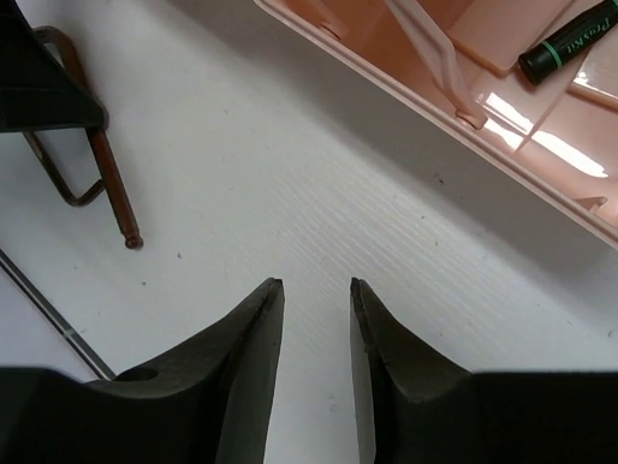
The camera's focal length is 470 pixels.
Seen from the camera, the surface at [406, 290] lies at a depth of 10.7 inches.
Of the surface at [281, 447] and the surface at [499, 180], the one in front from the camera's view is the surface at [499, 180].
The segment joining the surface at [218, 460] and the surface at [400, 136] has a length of 9.1 inches.
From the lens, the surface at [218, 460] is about 2.7 inches away.
